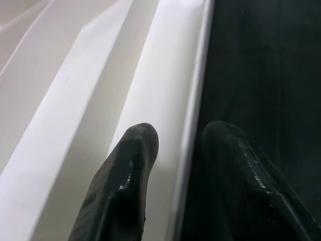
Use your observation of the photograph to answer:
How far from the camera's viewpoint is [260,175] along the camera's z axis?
0.059 m

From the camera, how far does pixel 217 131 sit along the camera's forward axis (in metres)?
0.080

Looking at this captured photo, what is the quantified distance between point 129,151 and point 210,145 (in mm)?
36

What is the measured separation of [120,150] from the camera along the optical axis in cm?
6.9

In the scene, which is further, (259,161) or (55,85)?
(55,85)

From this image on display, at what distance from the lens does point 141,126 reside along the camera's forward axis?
9.7 cm

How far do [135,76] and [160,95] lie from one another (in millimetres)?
42

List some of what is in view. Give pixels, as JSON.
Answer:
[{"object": "tabletop", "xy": [170, 100]}]

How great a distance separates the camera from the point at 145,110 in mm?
170

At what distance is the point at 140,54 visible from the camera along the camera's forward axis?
208mm

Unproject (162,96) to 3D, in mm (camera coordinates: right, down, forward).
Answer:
(0, -19, 169)

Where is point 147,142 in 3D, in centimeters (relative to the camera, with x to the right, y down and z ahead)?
(-0.6, 0.9, 8.0)

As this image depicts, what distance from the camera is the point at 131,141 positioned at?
0.074 meters

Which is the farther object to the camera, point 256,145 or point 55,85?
point 55,85

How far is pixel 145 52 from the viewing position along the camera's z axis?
207 mm
